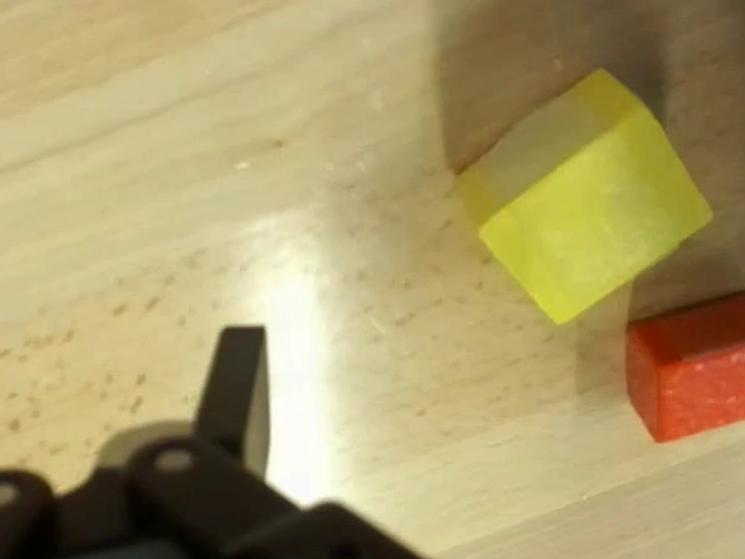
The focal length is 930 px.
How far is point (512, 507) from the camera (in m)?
0.28
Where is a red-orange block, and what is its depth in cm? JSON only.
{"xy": [706, 355], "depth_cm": 23.0}
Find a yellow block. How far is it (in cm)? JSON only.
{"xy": [582, 199], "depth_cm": 17.8}
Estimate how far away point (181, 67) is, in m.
0.18
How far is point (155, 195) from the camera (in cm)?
19.7
